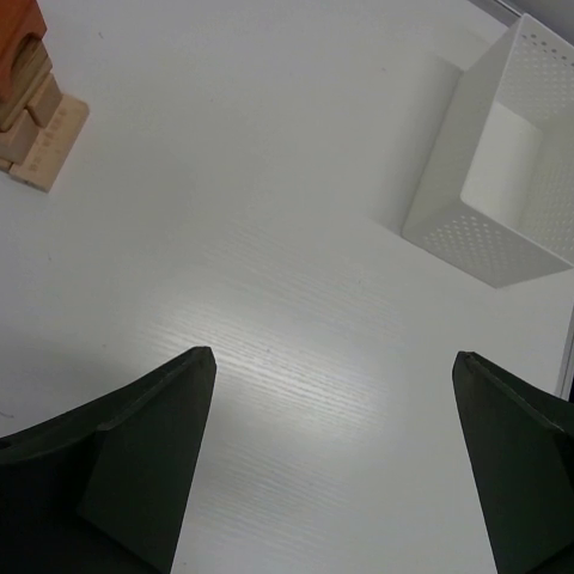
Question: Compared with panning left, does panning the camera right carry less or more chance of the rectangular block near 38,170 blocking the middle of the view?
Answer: less

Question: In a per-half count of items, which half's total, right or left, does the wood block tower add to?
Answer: left

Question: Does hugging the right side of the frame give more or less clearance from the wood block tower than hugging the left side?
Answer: more

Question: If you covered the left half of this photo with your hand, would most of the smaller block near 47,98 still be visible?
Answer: no

